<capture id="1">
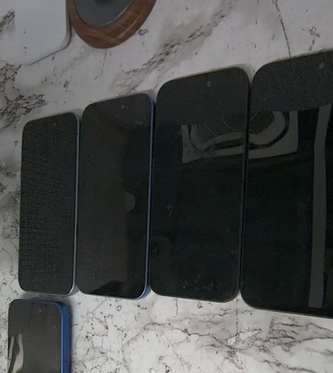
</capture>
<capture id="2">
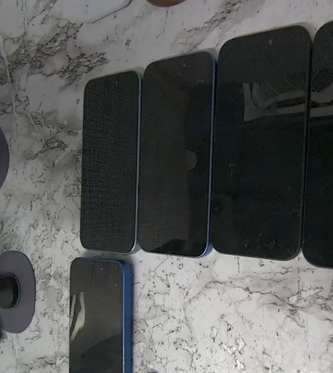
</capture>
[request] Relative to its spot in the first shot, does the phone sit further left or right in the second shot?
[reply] right
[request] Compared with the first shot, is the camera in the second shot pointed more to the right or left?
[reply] left
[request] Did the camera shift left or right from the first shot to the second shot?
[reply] left
